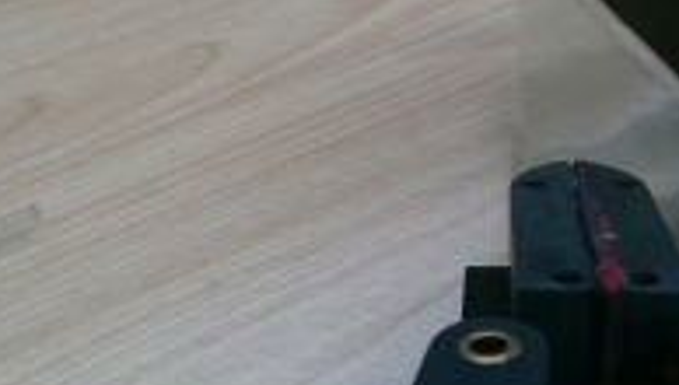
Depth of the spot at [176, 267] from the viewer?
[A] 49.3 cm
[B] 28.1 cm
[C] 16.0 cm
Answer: C
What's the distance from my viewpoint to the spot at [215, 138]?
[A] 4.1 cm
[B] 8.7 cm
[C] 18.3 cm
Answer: C
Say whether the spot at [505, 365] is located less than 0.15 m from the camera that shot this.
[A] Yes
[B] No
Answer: A
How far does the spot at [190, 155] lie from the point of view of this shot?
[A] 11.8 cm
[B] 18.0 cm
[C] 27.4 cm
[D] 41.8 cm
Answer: B
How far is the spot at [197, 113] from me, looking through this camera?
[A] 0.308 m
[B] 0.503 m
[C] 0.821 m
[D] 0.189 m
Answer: D
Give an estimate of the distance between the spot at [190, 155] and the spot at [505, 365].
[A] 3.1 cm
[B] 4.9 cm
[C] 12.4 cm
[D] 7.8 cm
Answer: C
